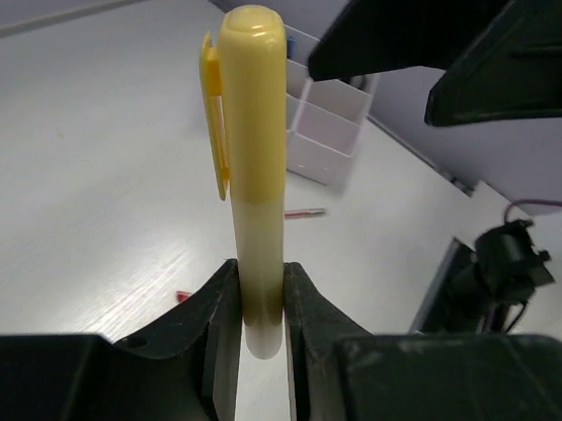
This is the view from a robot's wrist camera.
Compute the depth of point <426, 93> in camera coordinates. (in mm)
741mm
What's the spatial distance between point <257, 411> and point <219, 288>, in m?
0.329m
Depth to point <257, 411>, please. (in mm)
387mm
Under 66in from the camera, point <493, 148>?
Yes
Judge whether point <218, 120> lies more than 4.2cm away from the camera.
Yes
